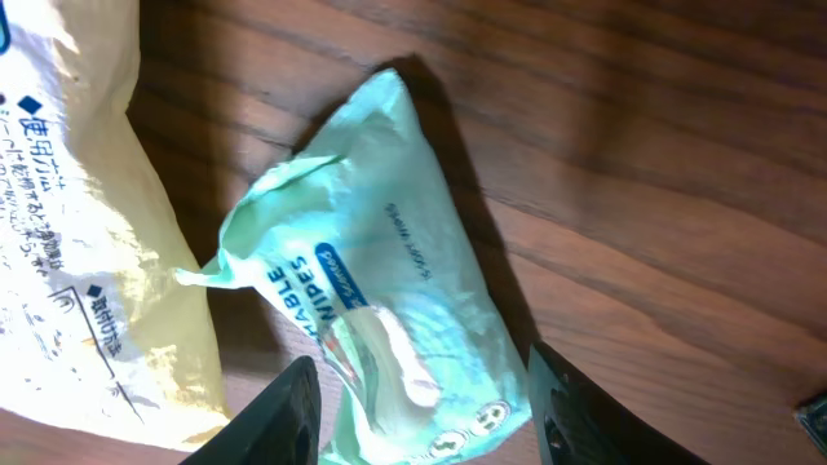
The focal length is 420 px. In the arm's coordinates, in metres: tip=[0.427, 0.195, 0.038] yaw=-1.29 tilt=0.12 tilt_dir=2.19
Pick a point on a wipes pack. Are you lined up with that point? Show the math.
Wipes pack: at (345, 244)
Where the gripper would land: (416, 336)
Gap right in the picture ~ -0.018 m
Gap up in the picture ~ 0.025 m
Picture right, in the arm's axes = (cos(yaw), sin(yaw)) = (cos(-1.29), sin(-1.29)) = (0.277, -0.961)
Picture up, in the arm's axes = (-sin(yaw), cos(yaw)) = (0.961, 0.277)
Move = gap right * picture right + gap up * picture up = -0.018 * (0.277, -0.961) + 0.025 * (0.961, 0.277) = (0.019, 0.024) m
Goal = tip + move = (0.427, 0.195) + (0.019, 0.024) = (0.446, 0.219) m
Length of the move = sqrt(0.019**2 + 0.024**2) = 0.031 m
Lined up (within 0.02 m)? 0.031 >= 0.02, so no
